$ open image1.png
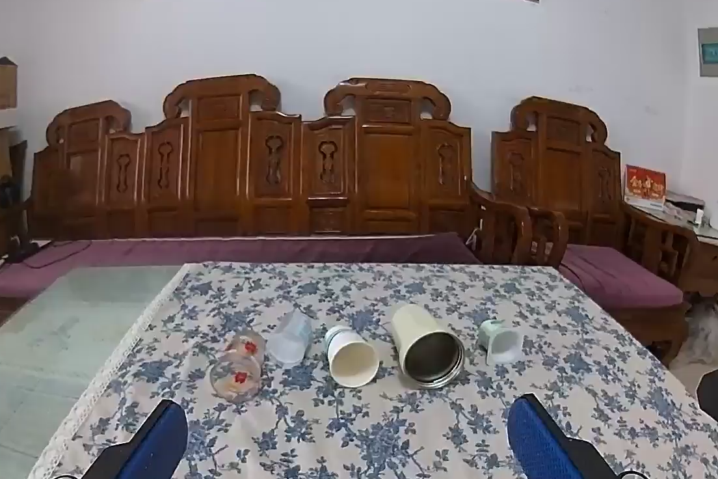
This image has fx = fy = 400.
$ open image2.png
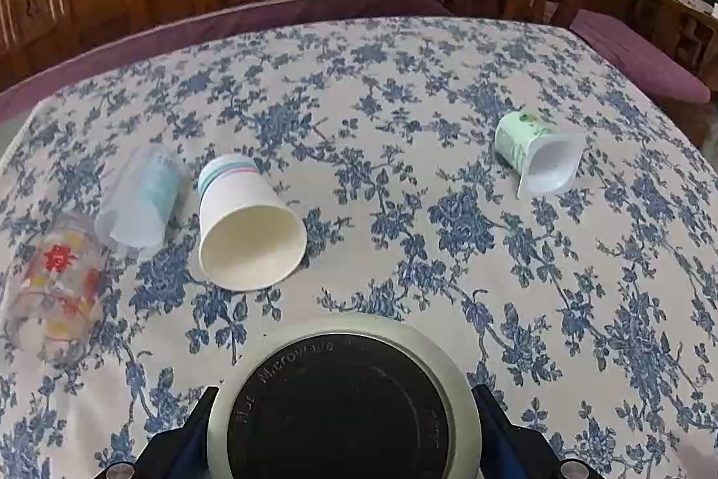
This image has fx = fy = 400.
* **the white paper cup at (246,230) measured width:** 66 mm.
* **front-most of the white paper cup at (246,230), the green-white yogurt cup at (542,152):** The white paper cup.
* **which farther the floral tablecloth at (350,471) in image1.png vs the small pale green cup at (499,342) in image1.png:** The small pale green cup.
